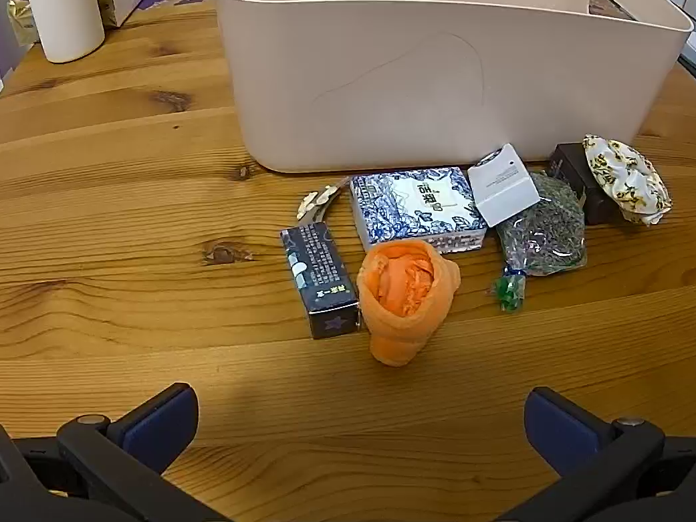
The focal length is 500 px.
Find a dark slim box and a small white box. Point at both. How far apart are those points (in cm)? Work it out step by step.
Dark slim box: at (319, 282), depth ~ 21.7 cm
Small white box: at (503, 185), depth ~ 23.7 cm
Offset across the image ~ 9.9 cm
Depth offset = 23.7 - 21.7 = 2.0 cm
Straight-line distance = sqrt(offset across the image**2 + depth offset**2) = sqrt(9.9**2 + 2.0**2) = 10.1 cm
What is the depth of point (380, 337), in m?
0.208
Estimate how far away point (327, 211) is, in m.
0.277
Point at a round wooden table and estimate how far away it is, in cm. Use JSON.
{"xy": [95, 235], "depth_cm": 25.7}
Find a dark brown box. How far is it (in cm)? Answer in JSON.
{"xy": [577, 175], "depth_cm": 26.5}
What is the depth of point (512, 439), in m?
0.201
